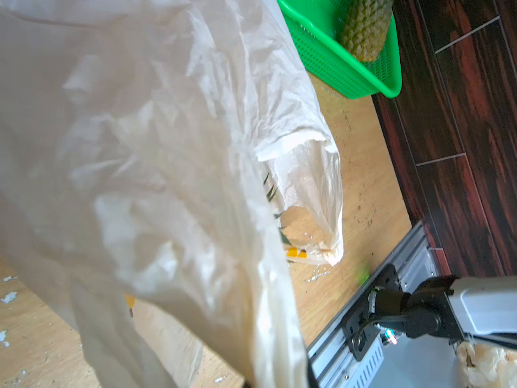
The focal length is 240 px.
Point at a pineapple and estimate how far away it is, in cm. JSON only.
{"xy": [370, 10], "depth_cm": 46.6}
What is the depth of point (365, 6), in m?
0.468
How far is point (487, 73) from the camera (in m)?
0.486
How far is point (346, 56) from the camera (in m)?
0.376
